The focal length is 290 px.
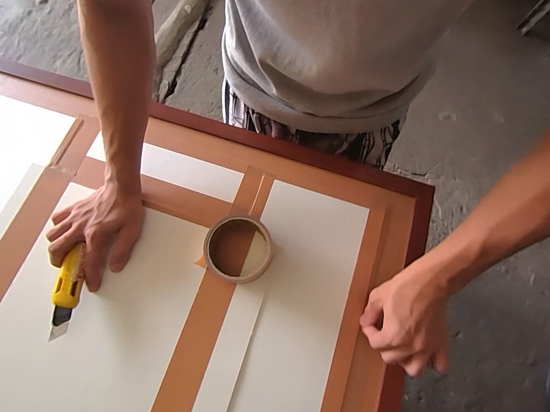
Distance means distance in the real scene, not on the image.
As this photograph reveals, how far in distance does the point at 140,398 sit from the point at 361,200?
41.5 centimetres

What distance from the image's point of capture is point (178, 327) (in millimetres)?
393

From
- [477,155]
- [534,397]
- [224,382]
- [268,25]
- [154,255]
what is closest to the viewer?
[268,25]

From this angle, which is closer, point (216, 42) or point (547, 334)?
point (547, 334)

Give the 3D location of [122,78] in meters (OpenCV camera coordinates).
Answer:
(-0.184, -0.154, 0.340)

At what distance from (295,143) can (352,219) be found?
15.6 cm

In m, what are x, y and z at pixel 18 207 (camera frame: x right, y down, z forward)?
(-0.393, 0.003, 0.433)

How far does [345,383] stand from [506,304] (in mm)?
1245

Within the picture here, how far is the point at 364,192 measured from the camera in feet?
1.509

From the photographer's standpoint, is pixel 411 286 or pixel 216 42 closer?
pixel 411 286

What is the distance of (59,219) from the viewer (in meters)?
0.396

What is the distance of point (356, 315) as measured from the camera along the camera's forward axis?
1.318 ft

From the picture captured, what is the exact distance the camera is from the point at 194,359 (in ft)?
1.243

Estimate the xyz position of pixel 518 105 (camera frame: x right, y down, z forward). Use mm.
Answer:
(1461, -603, 1740)

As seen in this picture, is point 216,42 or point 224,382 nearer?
point 224,382

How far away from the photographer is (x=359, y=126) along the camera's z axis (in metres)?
0.442

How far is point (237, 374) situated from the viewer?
1.237 feet

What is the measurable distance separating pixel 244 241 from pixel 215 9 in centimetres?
170.4

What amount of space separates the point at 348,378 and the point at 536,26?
2.382 meters

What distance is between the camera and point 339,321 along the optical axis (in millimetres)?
400

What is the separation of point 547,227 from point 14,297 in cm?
63.9

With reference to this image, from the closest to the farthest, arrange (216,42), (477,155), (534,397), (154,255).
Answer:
(154,255) → (534,397) → (477,155) → (216,42)

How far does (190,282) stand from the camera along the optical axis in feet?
1.342
